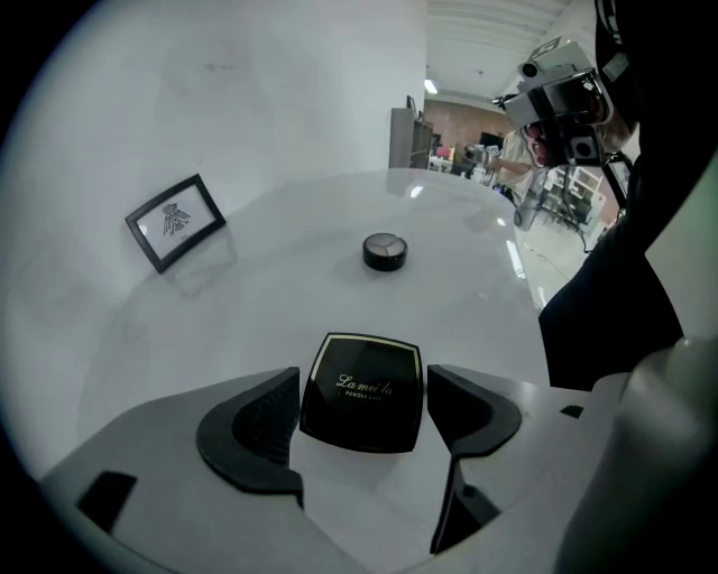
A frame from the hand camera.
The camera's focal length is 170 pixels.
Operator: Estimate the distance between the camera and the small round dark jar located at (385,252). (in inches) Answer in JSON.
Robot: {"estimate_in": 6.8}
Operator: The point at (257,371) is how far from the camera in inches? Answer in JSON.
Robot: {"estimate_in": 4.3}
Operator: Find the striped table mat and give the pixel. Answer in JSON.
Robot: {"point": null}
